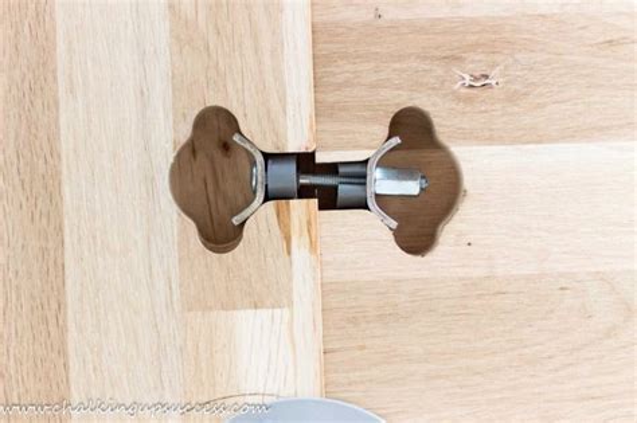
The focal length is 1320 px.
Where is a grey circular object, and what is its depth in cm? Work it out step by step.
Pixel: (282, 177)
Edge pixels: (281, 199), (282, 155)
Apparent size = sqrt((282 - 281)^2 + (199 - 155)^2) = 44 px
Actual size ≈ 1.8 cm
Distance = focal length * actual size / apparent size = 1320 * 1.8 / 44 = 54.0 cm
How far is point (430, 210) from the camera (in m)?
0.553
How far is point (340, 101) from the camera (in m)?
0.536
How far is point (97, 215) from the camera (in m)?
0.527
